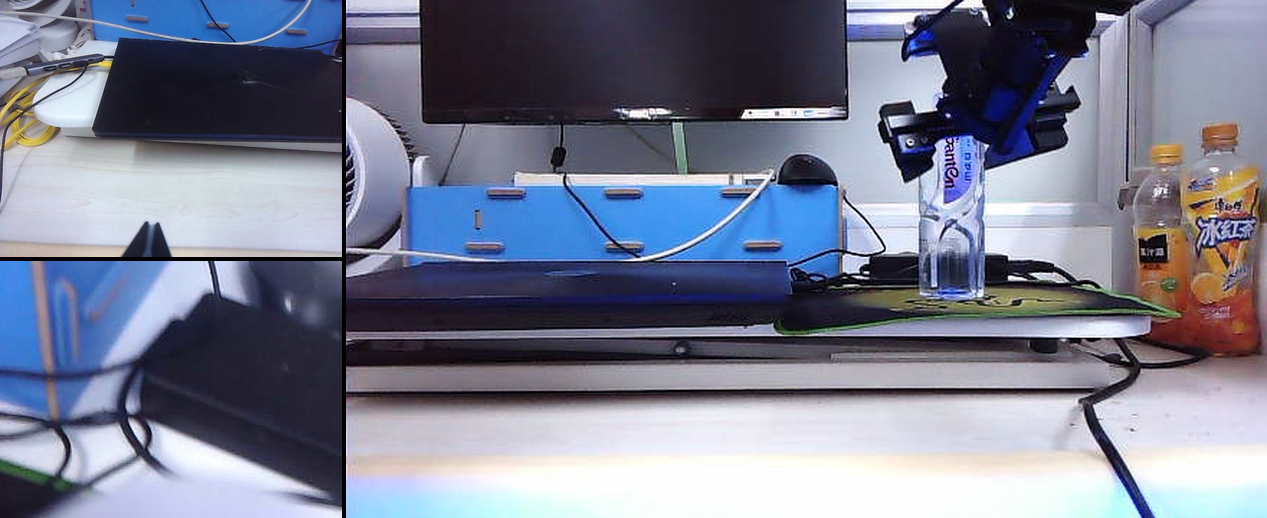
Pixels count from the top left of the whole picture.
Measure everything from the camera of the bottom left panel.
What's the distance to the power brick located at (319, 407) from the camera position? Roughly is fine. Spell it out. twenty-seven centimetres
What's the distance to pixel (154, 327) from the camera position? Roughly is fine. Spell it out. thirty-three centimetres
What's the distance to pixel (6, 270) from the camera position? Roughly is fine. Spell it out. twenty-three centimetres
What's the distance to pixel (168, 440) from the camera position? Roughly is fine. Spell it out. twenty-eight centimetres
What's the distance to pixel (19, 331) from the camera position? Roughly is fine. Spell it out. twenty-five centimetres
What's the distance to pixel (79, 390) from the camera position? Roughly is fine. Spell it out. twenty-nine centimetres
